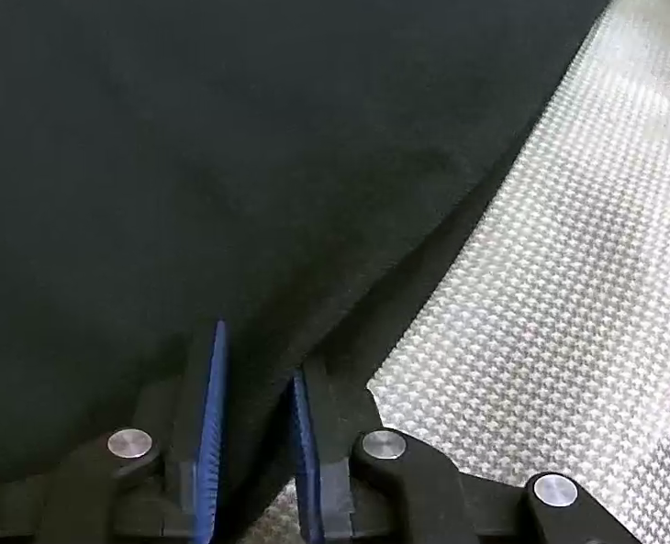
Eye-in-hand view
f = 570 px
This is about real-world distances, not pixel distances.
The spot at pixel column 131, row 6 lies at a distance from the spot at pixel column 299, row 19 of about 56 millimetres.
When the spot at pixel column 462, row 33 and the spot at pixel column 642, row 279 are compared by distance to the camera, the closer is the spot at pixel column 642, row 279.
The camera is separated from the spot at pixel column 608, row 100 by 181 millimetres.
The camera sees the spot at pixel column 352, row 228 at a depth of 143 millimetres.
Between the spot at pixel column 583, row 311 and the spot at pixel column 299, row 19, the greater distance from the camera belongs to the spot at pixel column 299, row 19.
The z-distance from the camera to the spot at pixel column 131, row 6 is 163 millimetres.
